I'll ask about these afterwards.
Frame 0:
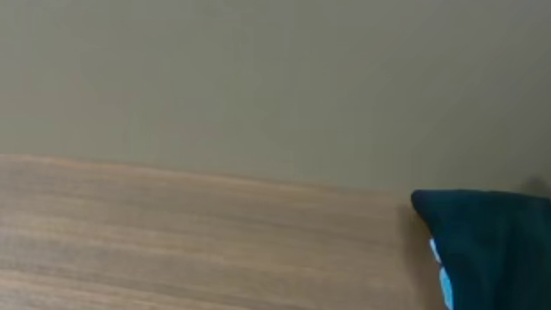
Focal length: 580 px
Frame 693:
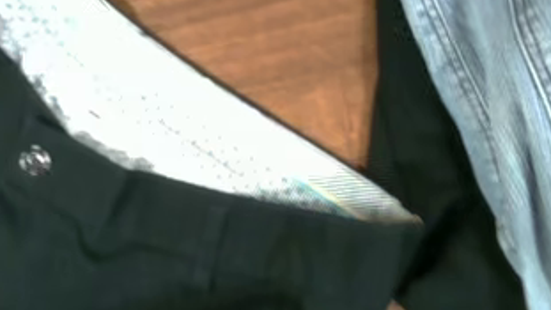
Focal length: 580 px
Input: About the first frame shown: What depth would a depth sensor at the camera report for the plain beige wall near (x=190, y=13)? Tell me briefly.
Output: Maybe 57.4 cm.
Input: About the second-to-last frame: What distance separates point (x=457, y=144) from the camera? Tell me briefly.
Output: Roughly 60.3 cm from the viewpoint.
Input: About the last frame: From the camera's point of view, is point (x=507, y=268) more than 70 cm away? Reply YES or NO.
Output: NO
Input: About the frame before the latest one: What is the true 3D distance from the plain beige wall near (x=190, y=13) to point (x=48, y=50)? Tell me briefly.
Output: I get 16.3 cm.
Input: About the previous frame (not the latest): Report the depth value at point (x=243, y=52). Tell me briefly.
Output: I'd estimate 58.5 cm.
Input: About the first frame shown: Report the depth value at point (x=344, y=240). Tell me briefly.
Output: Maybe 52.9 cm.
